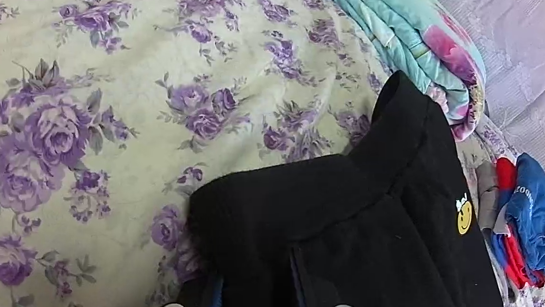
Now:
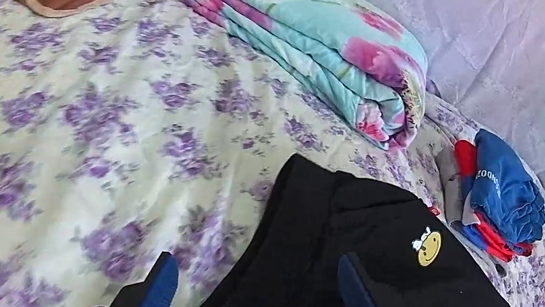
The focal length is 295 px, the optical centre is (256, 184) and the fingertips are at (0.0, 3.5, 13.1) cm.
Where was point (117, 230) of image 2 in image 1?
[209, 92]
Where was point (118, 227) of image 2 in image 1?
[211, 89]
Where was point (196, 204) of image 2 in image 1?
[291, 100]
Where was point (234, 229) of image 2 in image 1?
[320, 139]
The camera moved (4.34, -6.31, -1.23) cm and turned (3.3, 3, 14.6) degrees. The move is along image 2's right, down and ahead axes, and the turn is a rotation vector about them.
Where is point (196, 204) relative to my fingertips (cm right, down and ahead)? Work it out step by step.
Same point in image 1: (291, 100)
Lens distortion: small
With the camera's turn undone = (291, 100) rotated by (-3.3, -3, -14.6) degrees = (255, 114)
Parallax in y = 114 - 204 = -90 px
Pixels from centre = 114 - 184 = -70 px
Depth = (focal length * move down - pixels from centre * move ahead) / parallax = (295 * (-6.31) - (-70) * (-1.23)) / (-90) = (-1861.45 - 86.1) / (-90) = -1947.55 / (-90) = 21.6 cm
Right of the camera = (x - centre x) * depth / focal length = (196 - 256) * 21.6 / 295 = -4.4 cm
Down from the camera = (y - centre y) * depth / focal length = (204 - 184) * 21.6 / 295 = 1.5 cm
From the fingertips = (right, down, depth) - fingertips = (-4.4, 1.5, 21.6) - (0.0, 3.5, 13.1) = (-4.4, -2.0, 8.5) cm
Between the fingers? no
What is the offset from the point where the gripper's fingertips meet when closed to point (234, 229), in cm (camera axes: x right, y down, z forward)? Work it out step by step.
Same point in image 1: (320, 139)
Lens distortion: small
With the camera's turn undone = (320, 139) rotated by (-3.3, -3, -14.6) degrees = (293, 144)
Parallax in y = 144 - 229 = -85 px
Pixels from centre = 144 - 184 = -40 px
Depth = (focal length * move down - pixels from centre * move ahead) / parallax = (295 * (-6.31) - (-40) * (-1.23)) / (-85) = (-1861.45 - 49.2) / (-85) = -1910.65 / (-85) = 22.5 cm
Right of the camera = (x - centre x) * depth / focal length = (234 - 256) * 22.5 / 295 = -1.7 cm
Down from the camera = (y - centre y) * depth / focal length = (229 - 184) * 22.5 / 295 = 3.4 cm
From the fingertips = (right, down, depth) - fingertips = (-1.7, 3.4, 22.5) - (0.0, 3.5, 13.1) = (-1.7, -0.1, 9.4) cm
Between the fingers? no
